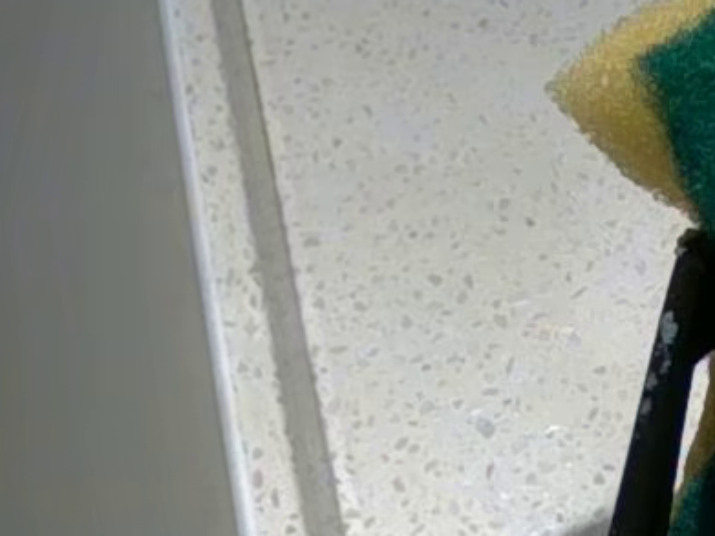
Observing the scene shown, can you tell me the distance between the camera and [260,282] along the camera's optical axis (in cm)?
31.8

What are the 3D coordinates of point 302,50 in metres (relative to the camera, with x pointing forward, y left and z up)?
(0.389, 0.015, 0.067)

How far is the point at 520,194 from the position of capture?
1.150 ft

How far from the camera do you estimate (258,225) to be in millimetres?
332

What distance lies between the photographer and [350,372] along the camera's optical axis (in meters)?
0.339

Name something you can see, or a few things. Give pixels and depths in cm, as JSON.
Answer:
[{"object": "counter", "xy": [414, 2], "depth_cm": 38.6}]

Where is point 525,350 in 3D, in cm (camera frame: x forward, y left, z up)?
(33.0, -4.7, -2.3)

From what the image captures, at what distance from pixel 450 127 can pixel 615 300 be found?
0.076m

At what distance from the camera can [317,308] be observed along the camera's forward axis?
0.350 meters

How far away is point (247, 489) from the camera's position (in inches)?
11.39

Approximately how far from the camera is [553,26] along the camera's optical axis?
370mm

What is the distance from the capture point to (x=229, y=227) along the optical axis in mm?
325
